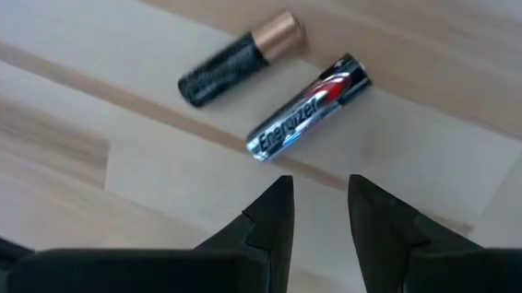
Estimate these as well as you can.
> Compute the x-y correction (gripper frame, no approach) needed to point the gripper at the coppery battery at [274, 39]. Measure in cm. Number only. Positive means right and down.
(-1.6, -5.2)
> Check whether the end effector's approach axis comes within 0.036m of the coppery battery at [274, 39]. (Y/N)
N
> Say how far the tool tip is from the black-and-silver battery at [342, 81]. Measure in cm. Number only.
4.0
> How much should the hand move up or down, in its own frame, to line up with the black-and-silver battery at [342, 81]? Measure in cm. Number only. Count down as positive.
-3.9
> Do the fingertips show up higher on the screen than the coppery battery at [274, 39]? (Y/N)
N
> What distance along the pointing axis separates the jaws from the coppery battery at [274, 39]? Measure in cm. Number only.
1.3
